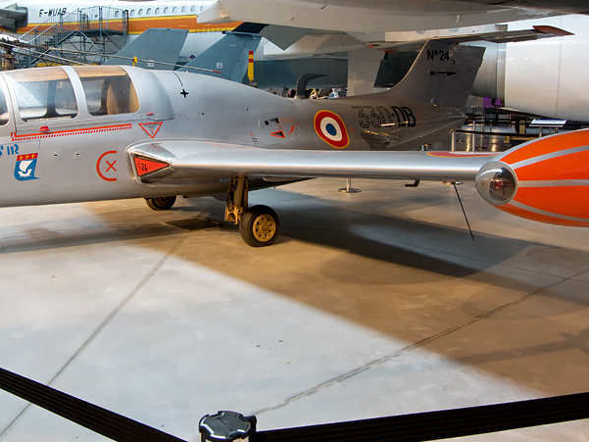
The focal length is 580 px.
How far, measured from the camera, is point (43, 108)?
584 cm

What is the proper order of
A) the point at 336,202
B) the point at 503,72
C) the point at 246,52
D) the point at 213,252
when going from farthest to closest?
the point at 246,52, the point at 503,72, the point at 336,202, the point at 213,252

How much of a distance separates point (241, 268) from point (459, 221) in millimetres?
3793

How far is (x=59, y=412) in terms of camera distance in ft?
4.89

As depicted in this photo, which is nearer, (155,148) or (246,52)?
(155,148)

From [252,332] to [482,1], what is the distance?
134 inches

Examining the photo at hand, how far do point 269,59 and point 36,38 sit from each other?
42.6 ft

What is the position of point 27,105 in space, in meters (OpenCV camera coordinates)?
(-2.82, -1.22, 5.75)

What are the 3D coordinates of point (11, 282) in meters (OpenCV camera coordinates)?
(-2.60, 0.57, 5.09)

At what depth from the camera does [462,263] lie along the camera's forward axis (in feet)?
20.6

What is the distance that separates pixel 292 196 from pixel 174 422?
6957mm

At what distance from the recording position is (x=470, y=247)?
6917mm

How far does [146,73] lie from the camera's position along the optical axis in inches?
266

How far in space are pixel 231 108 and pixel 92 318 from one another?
3.76 metres

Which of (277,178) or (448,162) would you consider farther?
(277,178)

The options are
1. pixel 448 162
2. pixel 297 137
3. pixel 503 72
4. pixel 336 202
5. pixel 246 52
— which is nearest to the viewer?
pixel 448 162

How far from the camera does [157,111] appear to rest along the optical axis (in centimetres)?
664

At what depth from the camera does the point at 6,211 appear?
8.22m

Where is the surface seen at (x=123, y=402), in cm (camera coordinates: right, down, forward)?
(-96, 101, 322)

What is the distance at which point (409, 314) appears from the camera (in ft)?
15.7

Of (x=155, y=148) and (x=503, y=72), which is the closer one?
(x=155, y=148)

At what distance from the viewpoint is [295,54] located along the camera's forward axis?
12087mm

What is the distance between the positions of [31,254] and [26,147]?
1170 millimetres
